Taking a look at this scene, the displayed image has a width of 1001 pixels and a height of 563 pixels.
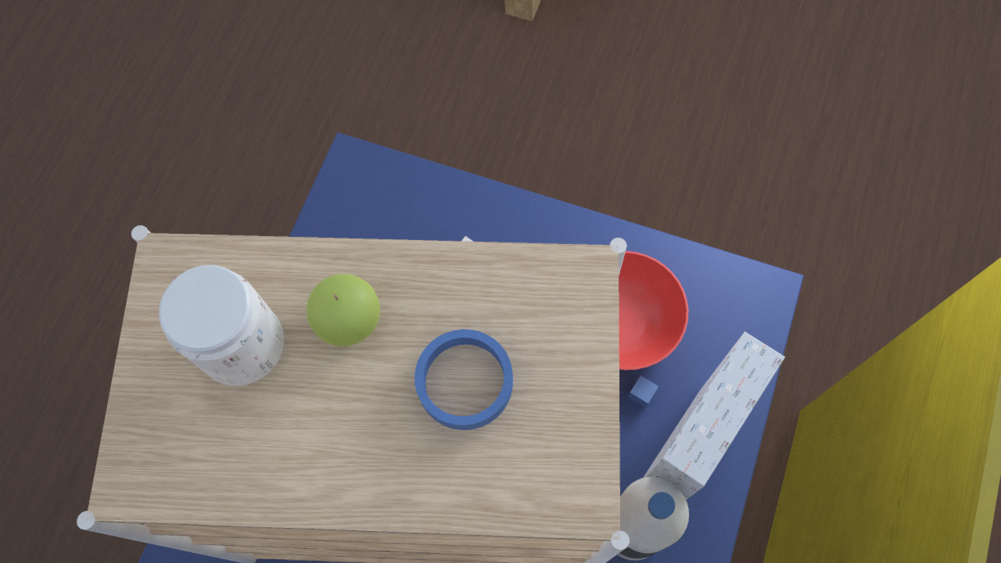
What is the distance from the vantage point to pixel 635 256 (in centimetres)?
146.1

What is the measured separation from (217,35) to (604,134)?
111.8 centimetres

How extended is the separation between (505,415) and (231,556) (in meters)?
0.585

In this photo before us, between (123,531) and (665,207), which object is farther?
(665,207)

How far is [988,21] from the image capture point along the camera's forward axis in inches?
100.94

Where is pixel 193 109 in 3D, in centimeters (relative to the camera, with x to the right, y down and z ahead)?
(-83.5, -46.9, 252.7)

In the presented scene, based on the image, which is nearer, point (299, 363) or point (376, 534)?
point (299, 363)

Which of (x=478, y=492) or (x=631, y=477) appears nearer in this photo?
(x=478, y=492)

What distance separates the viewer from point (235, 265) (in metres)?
0.943

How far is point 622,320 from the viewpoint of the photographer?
1489 millimetres

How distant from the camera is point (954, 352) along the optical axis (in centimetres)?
133.8

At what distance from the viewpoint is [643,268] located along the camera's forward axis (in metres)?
1.477

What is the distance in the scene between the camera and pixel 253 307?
819 mm

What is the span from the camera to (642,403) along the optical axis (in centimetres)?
143.3

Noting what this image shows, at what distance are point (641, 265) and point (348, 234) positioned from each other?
0.489m

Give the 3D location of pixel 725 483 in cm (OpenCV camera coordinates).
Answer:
(33.9, 30.5, 140.1)

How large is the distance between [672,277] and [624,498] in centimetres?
41.2
